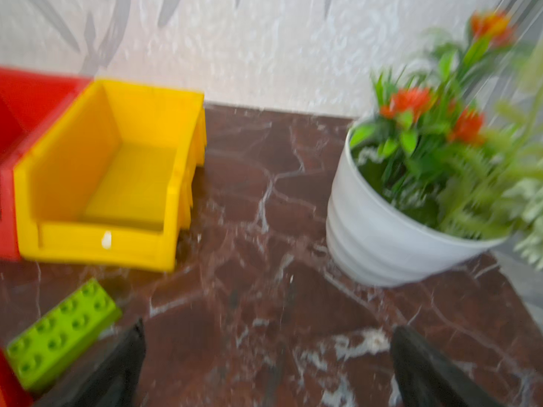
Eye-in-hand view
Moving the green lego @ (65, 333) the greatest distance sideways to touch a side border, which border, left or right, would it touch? Right
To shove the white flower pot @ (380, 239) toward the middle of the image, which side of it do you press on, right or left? Right
